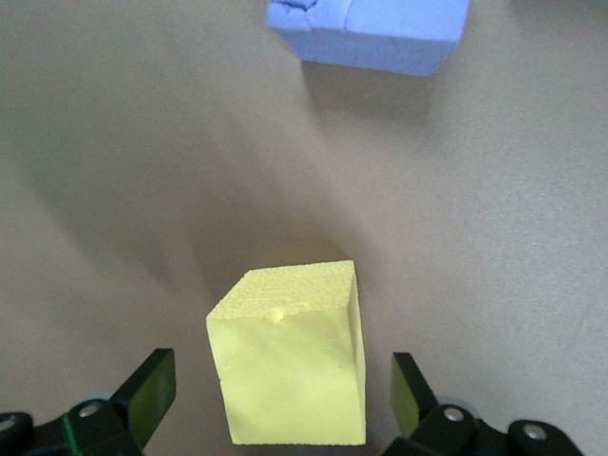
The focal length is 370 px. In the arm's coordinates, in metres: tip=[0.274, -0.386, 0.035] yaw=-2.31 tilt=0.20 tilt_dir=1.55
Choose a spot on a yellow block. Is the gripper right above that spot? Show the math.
Yellow block: pixel (290, 366)
Where the gripper would land: (283, 371)
Error right in the image ≈ 0.007 m
Error up in the image ≈ 0.012 m
Image right, in the arm's axes = (cos(yaw), sin(yaw)) = (cos(-2.31), sin(-2.31)) = (-0.674, -0.739)
Image up, in the arm's axes = (-sin(yaw), cos(yaw)) = (0.739, -0.674)
Move = error right × image right + error up × image up = 0.007 × (-0.674, -0.739) + 0.012 × (0.739, -0.674) = (0.004, -0.013) m
Goal = tip + move = (0.274, -0.386) + (0.004, -0.013) = (0.278, -0.399) m
Length of the move = √(0.004² + (-0.013)²) = 0.014 m
Lined up (within 0.02 m)? 0.014 < 0.02, so yes
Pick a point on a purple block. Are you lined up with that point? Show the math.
Purple block: pixel (370, 32)
Where the gripper would land: (283, 371)
Error right in the image ≈ 0.035 m
Error up in the image ≈ 0.132 m
Image right, in the arm's axes = (cos(yaw), sin(yaw)) = (cos(-2.31), sin(-2.31)) = (-0.674, -0.739)
Image up, in the arm's axes = (-sin(yaw), cos(yaw)) = (0.739, -0.674)
Move = error right × image right + error up × image up = 0.035 × (-0.674, -0.739) + 0.132 × (0.739, -0.674) = (0.074, -0.115) m
Goal = tip + move = (0.274, -0.386) + (0.074, -0.115) = (0.348, -0.501) m
Length of the move = √(0.074² + (-0.115)²) = 0.137 m
Lined up (within 0.02 m)? 0.137 ≥ 0.02, so no
